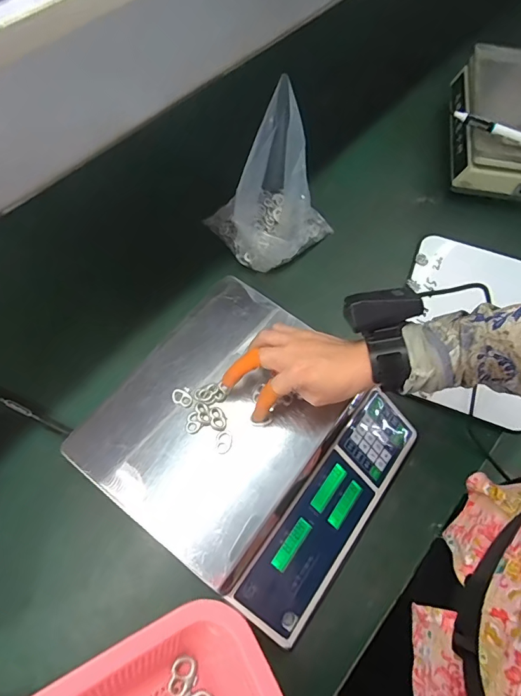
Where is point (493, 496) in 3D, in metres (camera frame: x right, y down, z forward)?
(0.207, 0.132, 0.379)

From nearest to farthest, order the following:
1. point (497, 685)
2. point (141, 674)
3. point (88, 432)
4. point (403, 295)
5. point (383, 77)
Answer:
point (497, 685) < point (141, 674) < point (403, 295) < point (88, 432) < point (383, 77)

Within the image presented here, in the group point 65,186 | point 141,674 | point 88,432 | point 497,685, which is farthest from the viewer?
point 65,186

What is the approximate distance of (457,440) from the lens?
57.3 centimetres

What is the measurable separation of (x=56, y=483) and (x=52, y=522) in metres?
0.05

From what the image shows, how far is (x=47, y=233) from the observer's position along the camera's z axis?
0.86 m

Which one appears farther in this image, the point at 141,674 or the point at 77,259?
the point at 77,259

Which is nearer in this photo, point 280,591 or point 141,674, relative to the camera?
point 141,674

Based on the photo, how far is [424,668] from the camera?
0.36 m

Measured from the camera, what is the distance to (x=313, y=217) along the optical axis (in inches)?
27.14

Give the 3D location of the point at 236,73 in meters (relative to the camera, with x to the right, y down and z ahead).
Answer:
(-0.055, -0.635, 0.988)

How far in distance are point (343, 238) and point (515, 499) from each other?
0.50m

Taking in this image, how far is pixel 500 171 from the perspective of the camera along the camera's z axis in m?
0.70

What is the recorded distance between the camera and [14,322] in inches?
31.97

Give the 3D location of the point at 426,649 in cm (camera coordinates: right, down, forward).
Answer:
(14.0, 25.4, 36.0)

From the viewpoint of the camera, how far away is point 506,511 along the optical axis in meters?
0.37

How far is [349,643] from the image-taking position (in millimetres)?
469

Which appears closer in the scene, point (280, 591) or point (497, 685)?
point (497, 685)

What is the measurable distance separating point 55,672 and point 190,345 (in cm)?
36.1

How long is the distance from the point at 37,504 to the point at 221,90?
2.963 feet

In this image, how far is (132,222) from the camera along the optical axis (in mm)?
967

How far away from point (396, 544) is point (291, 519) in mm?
152

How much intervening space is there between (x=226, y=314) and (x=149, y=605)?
0.34 metres
